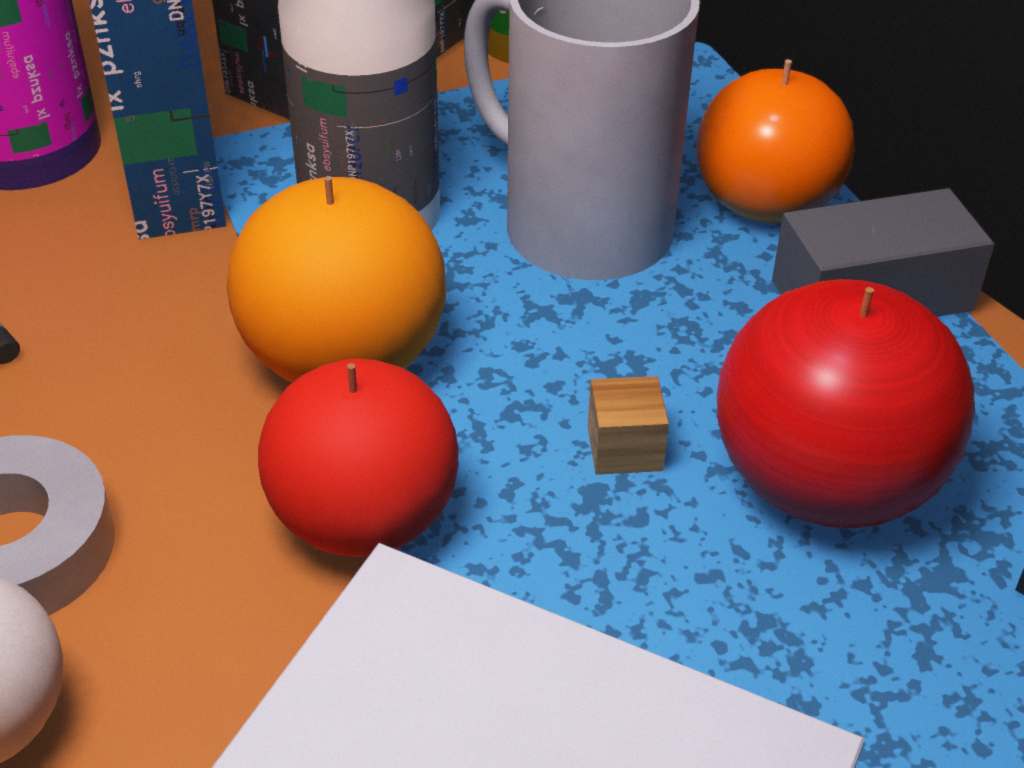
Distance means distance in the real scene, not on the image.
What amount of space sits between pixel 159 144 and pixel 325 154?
0.222 ft

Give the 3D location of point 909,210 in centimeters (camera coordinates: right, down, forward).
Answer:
(15.4, -6.7, 56.2)

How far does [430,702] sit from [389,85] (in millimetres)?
244

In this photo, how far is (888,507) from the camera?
1.490ft

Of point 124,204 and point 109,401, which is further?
point 124,204

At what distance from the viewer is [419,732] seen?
39.8 centimetres

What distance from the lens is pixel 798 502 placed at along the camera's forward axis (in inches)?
18.05

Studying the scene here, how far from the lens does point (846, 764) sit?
15.45 inches

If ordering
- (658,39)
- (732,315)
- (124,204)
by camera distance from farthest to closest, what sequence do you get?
(124,204) > (732,315) > (658,39)

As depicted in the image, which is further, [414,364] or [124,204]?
[124,204]

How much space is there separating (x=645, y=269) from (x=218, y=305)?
0.17m

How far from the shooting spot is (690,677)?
41.3 cm

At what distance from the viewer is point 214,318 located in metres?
0.56

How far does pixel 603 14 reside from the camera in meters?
0.58

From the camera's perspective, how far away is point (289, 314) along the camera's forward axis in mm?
488

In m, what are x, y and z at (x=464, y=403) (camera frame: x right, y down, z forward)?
(-0.017, 0.007, 0.531)

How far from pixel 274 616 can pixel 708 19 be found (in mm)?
856

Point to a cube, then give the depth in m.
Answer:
(627, 425), 0.490 m
